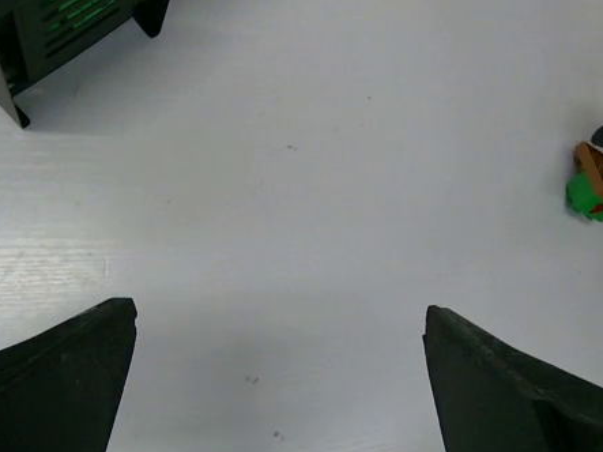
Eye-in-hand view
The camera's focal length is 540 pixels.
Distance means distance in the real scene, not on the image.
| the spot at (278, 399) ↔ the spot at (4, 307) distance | 177 millimetres. |
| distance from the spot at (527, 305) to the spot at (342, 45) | 259 millimetres. |
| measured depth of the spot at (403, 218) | 409 millimetres. |
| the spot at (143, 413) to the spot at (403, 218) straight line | 229 millimetres. |
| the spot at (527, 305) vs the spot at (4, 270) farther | The spot at (527, 305). |
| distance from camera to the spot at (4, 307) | 299 millimetres. |
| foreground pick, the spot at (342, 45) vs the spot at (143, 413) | The spot at (143, 413). |
